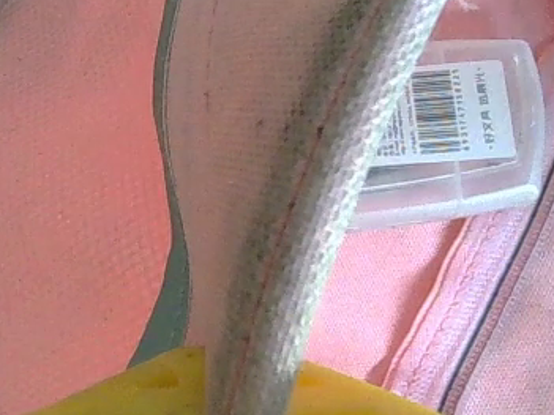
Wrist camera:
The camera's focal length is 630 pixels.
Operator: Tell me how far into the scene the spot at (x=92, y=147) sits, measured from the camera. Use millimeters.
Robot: 154 millimeters
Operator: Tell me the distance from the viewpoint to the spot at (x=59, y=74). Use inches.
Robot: 6.0 inches
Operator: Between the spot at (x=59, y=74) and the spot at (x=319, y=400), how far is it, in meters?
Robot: 0.114 meters
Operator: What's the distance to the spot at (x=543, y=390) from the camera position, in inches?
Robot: 6.5 inches
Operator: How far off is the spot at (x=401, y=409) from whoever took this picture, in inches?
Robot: 3.0 inches
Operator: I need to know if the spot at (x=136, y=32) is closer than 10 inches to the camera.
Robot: yes
